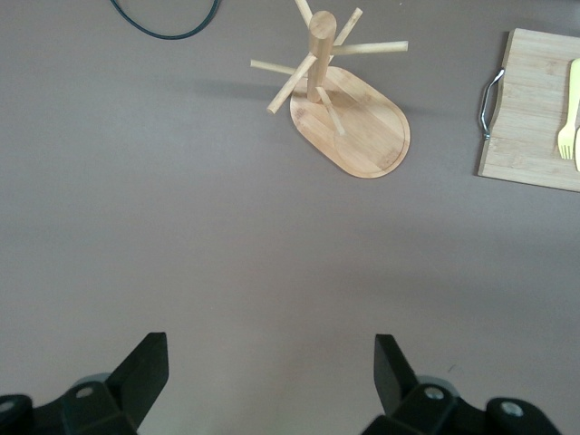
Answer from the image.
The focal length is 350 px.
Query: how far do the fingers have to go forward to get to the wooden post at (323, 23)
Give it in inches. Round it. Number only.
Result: 7
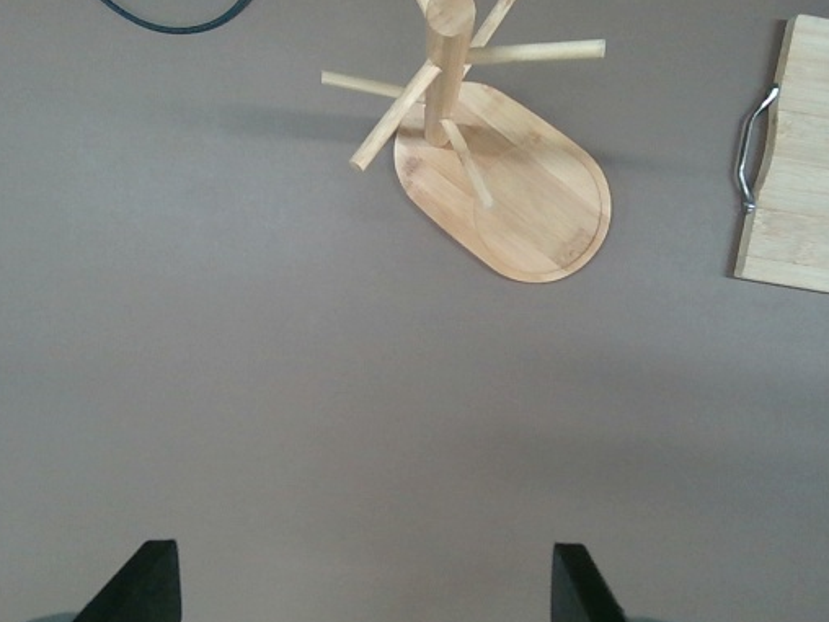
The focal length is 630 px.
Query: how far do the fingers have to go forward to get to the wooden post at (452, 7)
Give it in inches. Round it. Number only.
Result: 6
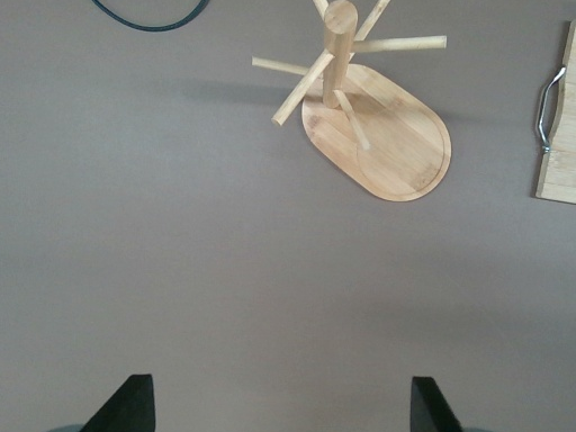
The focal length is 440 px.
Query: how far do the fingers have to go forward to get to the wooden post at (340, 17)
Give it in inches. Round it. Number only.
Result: 7
